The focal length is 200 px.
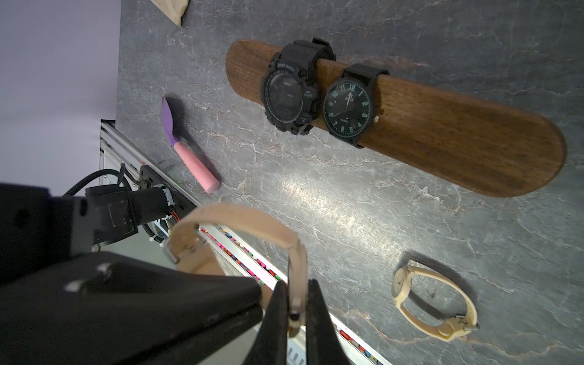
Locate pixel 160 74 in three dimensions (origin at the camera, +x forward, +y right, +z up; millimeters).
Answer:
(394, -258, 185)

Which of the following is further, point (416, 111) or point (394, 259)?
point (394, 259)

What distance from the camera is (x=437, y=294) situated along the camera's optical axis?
21.9 cm

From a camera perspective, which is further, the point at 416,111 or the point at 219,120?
the point at 219,120

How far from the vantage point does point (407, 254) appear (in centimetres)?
22.8

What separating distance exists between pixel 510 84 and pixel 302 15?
8.58 inches

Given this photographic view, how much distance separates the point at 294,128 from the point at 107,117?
24.12 inches

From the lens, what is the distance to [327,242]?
0.272 m

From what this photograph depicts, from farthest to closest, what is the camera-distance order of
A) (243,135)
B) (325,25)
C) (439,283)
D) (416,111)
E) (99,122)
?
1. (99,122)
2. (243,135)
3. (325,25)
4. (439,283)
5. (416,111)

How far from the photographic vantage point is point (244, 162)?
0.321m

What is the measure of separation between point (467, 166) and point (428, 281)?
150mm

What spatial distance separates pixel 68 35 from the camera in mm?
414

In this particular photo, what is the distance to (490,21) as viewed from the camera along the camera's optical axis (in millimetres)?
172

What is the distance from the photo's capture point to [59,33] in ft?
1.323

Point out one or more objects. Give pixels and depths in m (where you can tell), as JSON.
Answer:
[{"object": "stand", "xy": [458, 139], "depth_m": 0.127}, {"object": "black dial watch", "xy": [348, 106], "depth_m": 0.147}, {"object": "chunky black watch", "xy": [289, 94], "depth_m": 0.161}, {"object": "beige watch", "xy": [240, 218]}]

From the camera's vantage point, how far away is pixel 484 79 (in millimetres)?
179

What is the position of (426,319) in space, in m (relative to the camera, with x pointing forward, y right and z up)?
(0.227, 0.148, -0.148)

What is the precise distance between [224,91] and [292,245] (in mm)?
298
